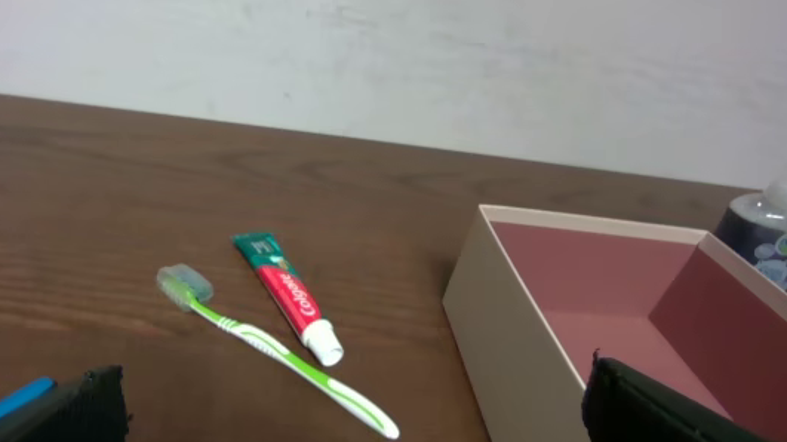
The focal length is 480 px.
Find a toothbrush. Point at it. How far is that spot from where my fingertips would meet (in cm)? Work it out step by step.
Where the fingertips would meet: at (340, 386), depth ≈ 9.5 cm
Toothbrush: at (183, 284), depth ≈ 32.7 cm
Ahead = object depth - fingertip depth = 32.7 - 9.5 = 23.2 cm
Right of the fingertips ≈ -11.0 cm
Down from the fingertips ≈ 1.2 cm
Straight-line distance = √(ahead² + right² + down²) = √(23.2² + (-11.0)² + 1.2²) = 25.7 cm
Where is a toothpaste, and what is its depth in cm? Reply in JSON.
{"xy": [258, 246], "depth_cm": 37.6}
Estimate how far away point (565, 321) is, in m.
0.387
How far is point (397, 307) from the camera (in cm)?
36.5
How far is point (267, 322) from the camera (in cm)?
32.9
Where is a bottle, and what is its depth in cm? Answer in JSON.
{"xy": [768, 221], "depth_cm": 39.2}
